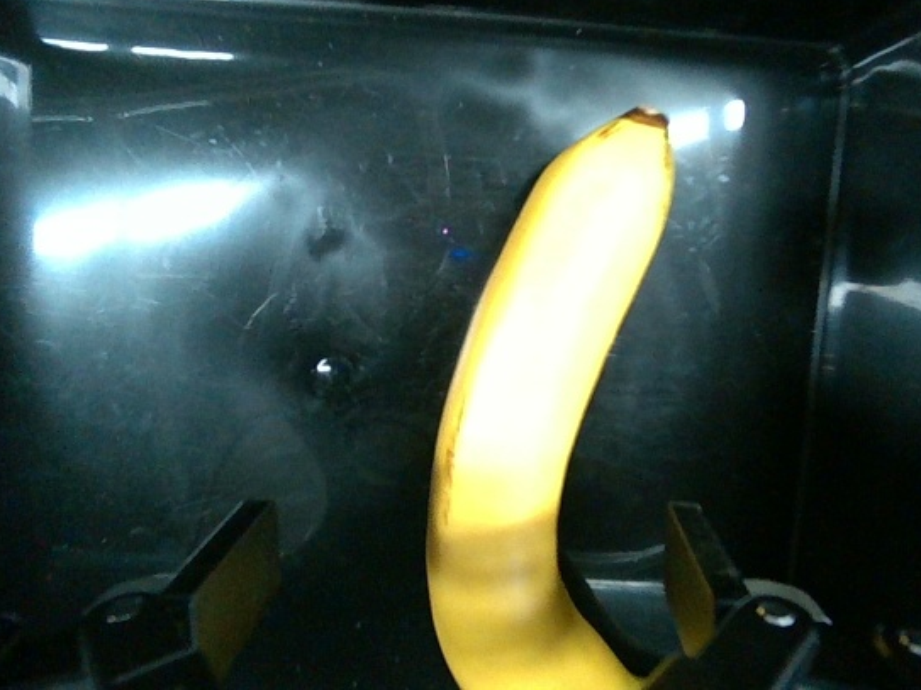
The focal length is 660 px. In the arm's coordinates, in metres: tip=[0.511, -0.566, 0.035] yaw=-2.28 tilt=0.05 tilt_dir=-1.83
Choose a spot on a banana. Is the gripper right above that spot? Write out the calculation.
Banana: at (541, 385)
Spot straight below the gripper: (471, 538)
Gap right in the image ≈ 0.018 m
Gap up in the image ≈ 0.039 m
Image right, in the arm's axes = (cos(yaw), sin(yaw)) = (cos(-2.28), sin(-2.28)) = (-0.651, -0.759)
Image up, in the arm's axes = (-sin(yaw), cos(yaw)) = (0.759, -0.651)
Move = gap right × image right + gap up × image up = 0.018 × (-0.651, -0.759) + 0.039 × (0.759, -0.651) = (0.018, -0.039) m
Target = tip + move = (0.511, -0.566) + (0.018, -0.039) = (0.529, -0.605) m
Distance to move = √(0.018² + (-0.039)²) = 0.043 m
Lined up (within 0.02 m)? 0.043 ≥ 0.02, so no
